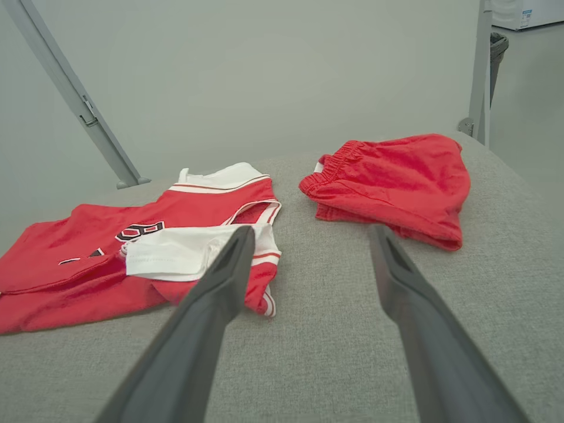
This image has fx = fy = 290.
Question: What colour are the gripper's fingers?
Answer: The gripper's fingers are dark grey.

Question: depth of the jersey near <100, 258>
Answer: 12.0 inches.

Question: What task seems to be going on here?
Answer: Folding or sorting clothes.

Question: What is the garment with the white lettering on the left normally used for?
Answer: It is normally worn on the upper body, often for sports.

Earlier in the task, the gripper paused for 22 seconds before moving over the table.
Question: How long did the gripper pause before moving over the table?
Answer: The gripper paused for 22 seconds.

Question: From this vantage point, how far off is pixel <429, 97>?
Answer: 26.1 inches.

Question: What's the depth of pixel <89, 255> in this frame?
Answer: 13.6 inches.

